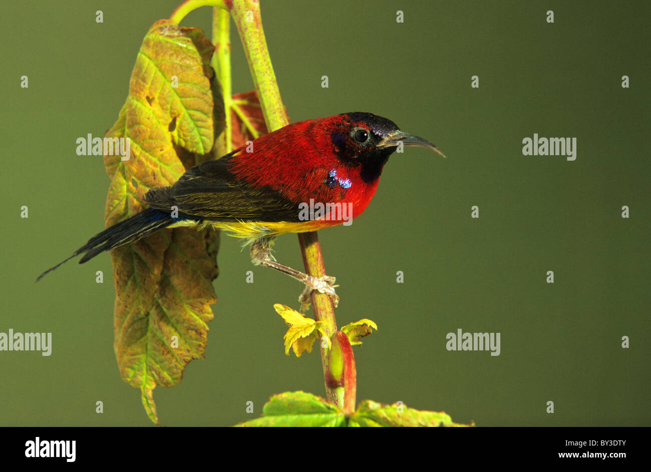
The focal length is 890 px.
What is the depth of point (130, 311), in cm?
25.1
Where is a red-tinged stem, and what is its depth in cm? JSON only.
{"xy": [321, 308], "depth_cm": 22.8}
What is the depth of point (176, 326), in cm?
25.4
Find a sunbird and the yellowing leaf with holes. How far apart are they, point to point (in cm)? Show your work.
Sunbird: at (274, 189), depth ~ 25.7 cm
Yellowing leaf with holes: at (173, 255), depth ~ 25.9 cm
Offset in the image plane ~ 3.5 cm
Depth offset = 25.9 - 25.7 = 0.2 cm
Total distance = sqrt(offset in the image plane**2 + depth offset**2) = sqrt(3.5**2 + 0.2**2) = 3.5 cm
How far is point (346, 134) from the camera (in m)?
0.254
